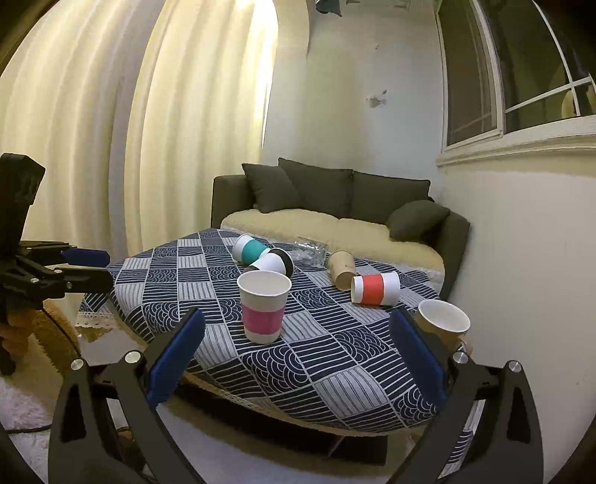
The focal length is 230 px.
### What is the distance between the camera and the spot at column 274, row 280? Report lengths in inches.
Approx. 13.0 inches

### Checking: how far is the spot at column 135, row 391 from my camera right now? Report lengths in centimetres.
Approx. 4.9 centimetres

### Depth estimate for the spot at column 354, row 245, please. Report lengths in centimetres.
Approx. 99.8 centimetres

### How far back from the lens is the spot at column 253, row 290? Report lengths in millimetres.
Approx. 308 millimetres

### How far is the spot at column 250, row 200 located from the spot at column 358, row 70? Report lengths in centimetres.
Approx. 131.1 centimetres

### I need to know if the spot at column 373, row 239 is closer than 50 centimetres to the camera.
No

